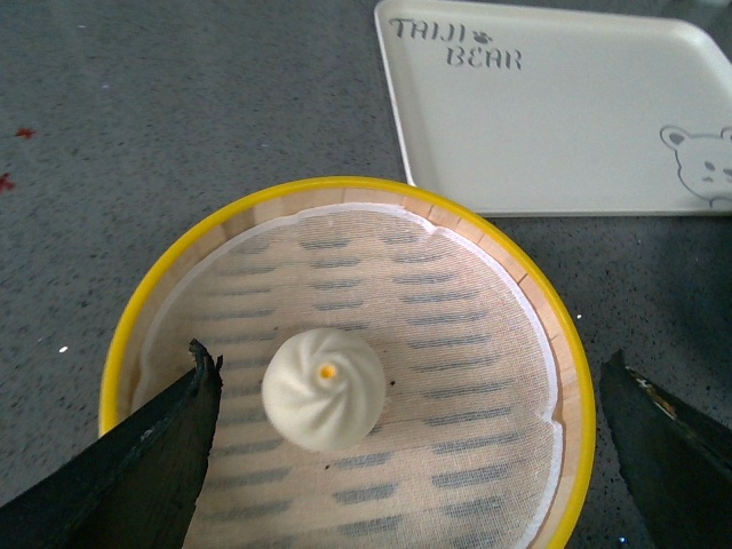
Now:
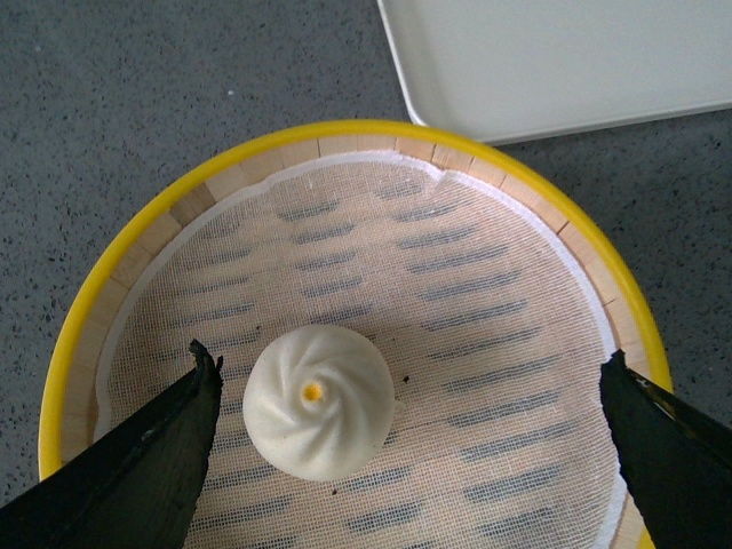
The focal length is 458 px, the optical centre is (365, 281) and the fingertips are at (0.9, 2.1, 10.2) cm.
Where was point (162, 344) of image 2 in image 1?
[195, 332]
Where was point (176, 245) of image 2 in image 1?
[217, 254]
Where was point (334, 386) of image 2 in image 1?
[344, 370]
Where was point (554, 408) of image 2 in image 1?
[507, 419]
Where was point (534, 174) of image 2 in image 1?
[503, 238]
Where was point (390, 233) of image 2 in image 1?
[389, 270]
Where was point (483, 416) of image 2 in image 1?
[451, 419]
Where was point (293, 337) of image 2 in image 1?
[311, 333]
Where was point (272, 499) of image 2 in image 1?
[274, 469]
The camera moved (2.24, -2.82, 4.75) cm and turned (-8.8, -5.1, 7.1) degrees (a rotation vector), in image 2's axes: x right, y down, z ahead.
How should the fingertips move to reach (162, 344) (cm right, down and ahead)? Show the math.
Same point in image 1: (195, 332)
Lens distortion: small
Without the rotation = (195, 332) rotated by (8.8, 5.1, -7.1) degrees = (244, 279)
Shift in x = 244 − 162 = 82 px
Pixels from centre = 244 − 365 = -121 px
Depth = (focal length × move right − pixels from centre × move ahead) ÷ shift = (458 × 2.24 − (-121) × 4.75) ÷ 82 = (1025.92 − (-574.75)) ÷ 82 = 1600.67 ÷ 82 = 19.5 cm
Right of the camera = (x − centre x) × depth ÷ focal length = (162 − 365) × 19.5 ÷ 458 = -8.6 cm
Down from the camera = (y − centre y) × depth ÷ focal length = (344 − 281) × 19.5 ÷ 458 = 2.7 cm
From the fingertips = (right, down, depth) − fingertips = (-8.6, 2.7, 19.5) − (0.9, 2.1, 10.2) = (-9.5, 0.6, 9.3) cm
Would closing now pinch that exact spot? no
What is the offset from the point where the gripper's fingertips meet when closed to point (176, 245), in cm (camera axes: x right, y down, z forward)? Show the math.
Same point in image 1: (217, 254)
Lens distortion: small
Without the rotation = (217, 254) rotated by (8.8, 5.1, -7.1) degrees = (252, 200)
Shift in x = 252 − 176 = 76 px
Pixels from centre = 252 − 365 = -113 px
Depth = (focal length × move right − pixels from centre × move ahead) ÷ shift = (458 × 2.24 − (-113) × 4.75) ÷ 76 = (1025.92 − (-536.75)) ÷ 76 = 1562.67 ÷ 76 = 20.6 cm
Right of the camera = (x − centre x) × depth ÷ focal length = (176 − 365) × 20.6 ÷ 458 = -8.5 cm
Down from the camera = (y − centre y) × depth ÷ focal length = (245 − 281) × 20.6 ÷ 458 = -1.6 cm
From the fingertips = (right, down, depth) − fingertips = (-8.5, -1.6, 20.6) − (0.9, 2.1, 10.2) = (-9.4, -3.7, 10.4) cm
Would closing now pinch that exact spot? no
